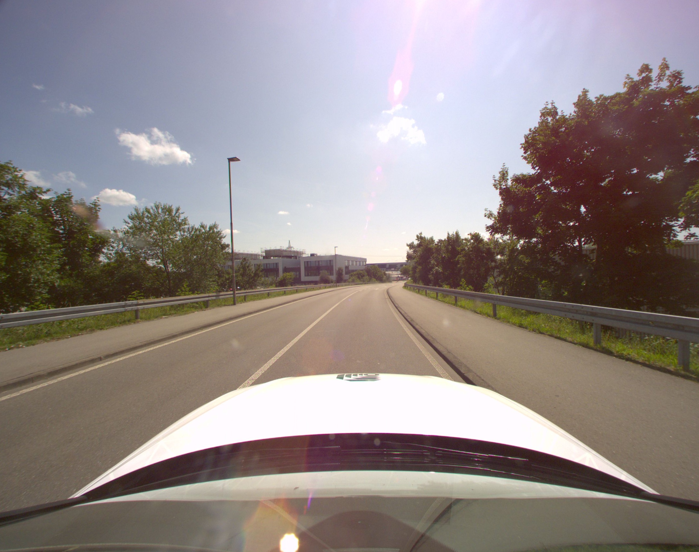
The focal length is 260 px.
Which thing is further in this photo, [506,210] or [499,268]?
[499,268]

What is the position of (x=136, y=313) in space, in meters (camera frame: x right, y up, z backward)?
(-7.56, -1.34, -9.08)

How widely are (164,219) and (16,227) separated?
8.53 meters

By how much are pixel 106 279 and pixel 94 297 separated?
1308mm

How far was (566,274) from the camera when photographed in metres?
11.8

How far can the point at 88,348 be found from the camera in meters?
5.66

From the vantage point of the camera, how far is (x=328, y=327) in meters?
8.17

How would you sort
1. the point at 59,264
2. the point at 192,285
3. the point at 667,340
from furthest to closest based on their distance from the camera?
the point at 192,285, the point at 59,264, the point at 667,340

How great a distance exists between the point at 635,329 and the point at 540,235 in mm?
11903

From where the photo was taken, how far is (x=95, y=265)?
1286 centimetres

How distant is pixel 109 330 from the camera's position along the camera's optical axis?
746 centimetres

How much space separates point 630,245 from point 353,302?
13.5 meters

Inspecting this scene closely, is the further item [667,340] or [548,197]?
[548,197]

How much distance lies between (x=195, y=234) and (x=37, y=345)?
34.4 ft

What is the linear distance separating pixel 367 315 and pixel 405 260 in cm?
4291

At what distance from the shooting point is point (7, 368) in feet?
14.2

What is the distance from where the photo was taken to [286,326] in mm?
8313

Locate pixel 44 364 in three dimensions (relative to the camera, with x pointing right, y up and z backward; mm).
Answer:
(-5390, -1549, -4547)

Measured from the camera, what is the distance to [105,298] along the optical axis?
526 inches

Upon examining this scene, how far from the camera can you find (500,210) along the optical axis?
42.6 feet

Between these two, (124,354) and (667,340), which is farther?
(124,354)

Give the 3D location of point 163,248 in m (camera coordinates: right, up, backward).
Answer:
(-9.75, 1.33, -13.39)

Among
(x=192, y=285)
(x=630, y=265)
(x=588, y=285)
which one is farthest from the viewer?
(x=192, y=285)
